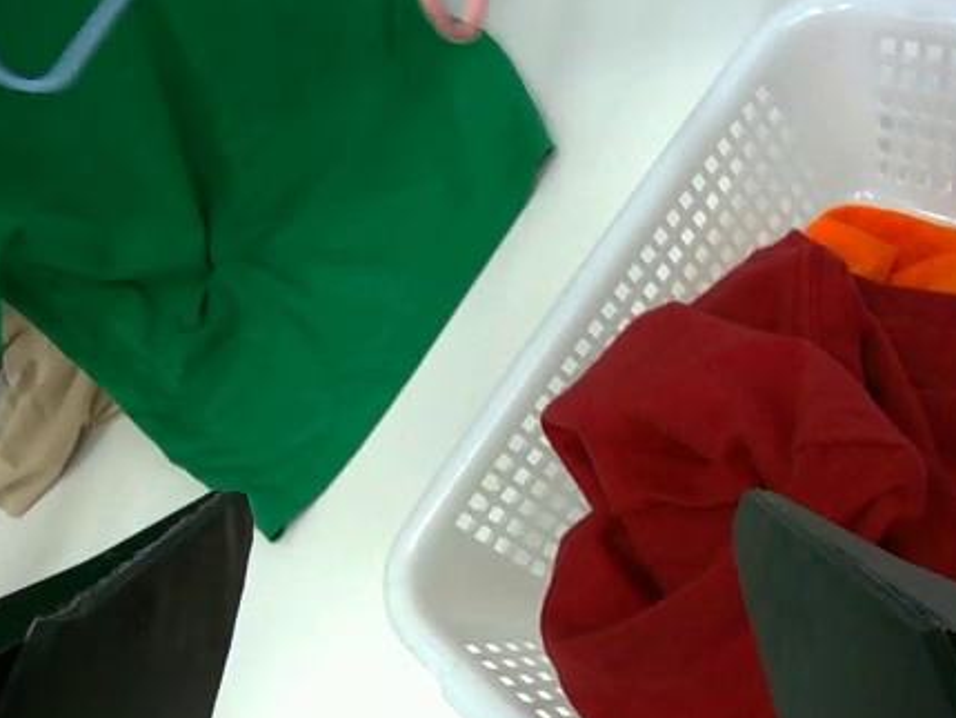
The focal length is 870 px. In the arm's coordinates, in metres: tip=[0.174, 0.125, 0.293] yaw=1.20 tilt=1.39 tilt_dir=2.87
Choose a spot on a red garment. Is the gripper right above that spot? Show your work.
Red garment: pixel (721, 414)
Where the gripper would land: (721, 661)
Error right in the image ≈ 0.018 m
Error up in the image ≈ 0.064 m
Image right, in the arm's axes = (cos(yaw), sin(yaw)) = (cos(1.20), sin(1.20)) = (0.362, 0.932)
Image up, in the arm's axes = (-sin(yaw), cos(yaw)) = (-0.932, 0.362)
Move = error right × image right + error up × image up = 0.018 × (0.362, 0.932) + 0.064 × (-0.932, 0.362) = (-0.053, 0.040) m
Goal = tip + move = (0.174, 0.125) + (-0.053, 0.040) = (0.121, 0.165) m
Length of the move = √((-0.053)² + 0.040²) = 0.066 m
Lined up (within 0.02 m)? 0.066 ≥ 0.02, so no
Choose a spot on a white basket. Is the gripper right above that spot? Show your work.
White basket: pixel (668, 187)
Where the gripper would land: (721, 661)
Error right in the image ≈ -0.006 m
Error up in the image ≈ 0.214 m
Image right, in the arm's axes = (cos(yaw), sin(yaw)) = (cos(1.20), sin(1.20)) = (0.362, 0.932)
Image up, in the arm's axes = (-sin(yaw), cos(yaw)) = (-0.932, 0.362)
Move = error right × image right + error up × image up = -0.006 × (0.362, 0.932) + 0.214 × (-0.932, 0.362) = (-0.202, 0.072) m
Goal = tip + move = (0.174, 0.125) + (-0.202, 0.072) = (-0.028, 0.197) m
Length of the move = √((-0.202)² + 0.072²) = 0.214 m
Lined up (within 0.02 m)? 0.214 ≥ 0.02, so no
